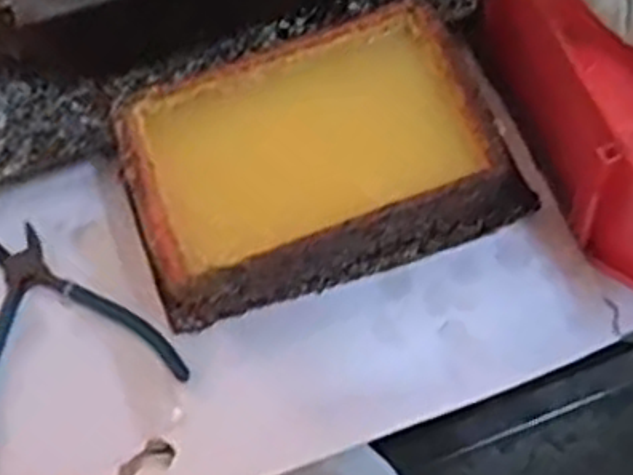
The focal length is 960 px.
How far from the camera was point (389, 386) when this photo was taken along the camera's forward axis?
1.789 ft

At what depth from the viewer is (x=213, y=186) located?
1.952 ft

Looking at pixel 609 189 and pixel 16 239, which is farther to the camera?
pixel 16 239

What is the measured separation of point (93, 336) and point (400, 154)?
21.3 cm

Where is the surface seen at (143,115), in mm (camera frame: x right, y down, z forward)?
(-100, -71, 572)

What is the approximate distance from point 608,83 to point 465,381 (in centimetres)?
18.6

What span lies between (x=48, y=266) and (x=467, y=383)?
263mm

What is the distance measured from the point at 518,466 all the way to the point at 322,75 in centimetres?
83.5

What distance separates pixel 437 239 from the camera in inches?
22.74

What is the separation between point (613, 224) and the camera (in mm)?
515

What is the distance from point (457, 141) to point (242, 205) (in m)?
0.140

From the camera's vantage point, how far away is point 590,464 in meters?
1.255

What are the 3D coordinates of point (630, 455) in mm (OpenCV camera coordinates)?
(424, 294, 1255)

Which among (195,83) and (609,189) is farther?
(195,83)

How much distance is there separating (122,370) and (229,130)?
0.154m

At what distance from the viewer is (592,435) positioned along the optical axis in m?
1.258

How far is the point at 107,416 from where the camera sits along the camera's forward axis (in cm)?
56.6

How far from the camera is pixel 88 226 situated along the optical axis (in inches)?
24.09

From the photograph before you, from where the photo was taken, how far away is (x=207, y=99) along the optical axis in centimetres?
58.0

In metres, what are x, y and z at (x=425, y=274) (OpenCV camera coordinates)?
(0.066, 0.022, 0.573)

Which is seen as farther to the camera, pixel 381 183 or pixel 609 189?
pixel 381 183
